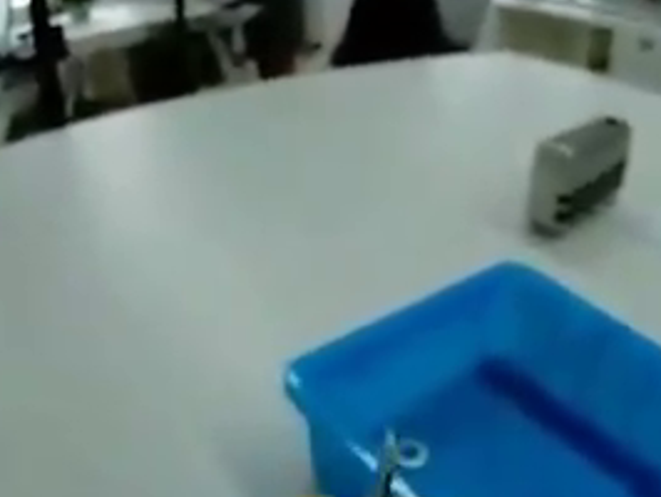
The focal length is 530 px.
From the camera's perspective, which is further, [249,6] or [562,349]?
[249,6]

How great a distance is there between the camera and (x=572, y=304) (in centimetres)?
19.9

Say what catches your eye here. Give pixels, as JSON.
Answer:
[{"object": "washer", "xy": [406, 458]}]

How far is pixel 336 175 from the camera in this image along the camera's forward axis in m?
0.44

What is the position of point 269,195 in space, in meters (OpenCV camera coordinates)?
(-0.048, -0.042, 0.409)

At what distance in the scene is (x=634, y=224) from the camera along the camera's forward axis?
1.200 ft

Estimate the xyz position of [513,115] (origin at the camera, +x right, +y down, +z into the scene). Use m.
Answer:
(0.225, -0.164, 0.608)

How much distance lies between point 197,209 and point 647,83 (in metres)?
2.37

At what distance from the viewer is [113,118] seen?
2.039 feet

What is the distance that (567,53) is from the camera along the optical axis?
2967 mm

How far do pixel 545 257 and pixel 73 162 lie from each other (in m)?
0.45

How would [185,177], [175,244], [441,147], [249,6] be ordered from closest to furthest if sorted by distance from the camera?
[175,244] < [185,177] < [441,147] < [249,6]

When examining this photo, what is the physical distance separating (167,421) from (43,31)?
0.73 m

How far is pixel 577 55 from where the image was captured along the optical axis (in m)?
3.00

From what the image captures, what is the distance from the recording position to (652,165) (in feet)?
1.56

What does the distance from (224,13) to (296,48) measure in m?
0.65

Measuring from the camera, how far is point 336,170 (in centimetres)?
45.0

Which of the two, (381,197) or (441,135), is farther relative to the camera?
(441,135)
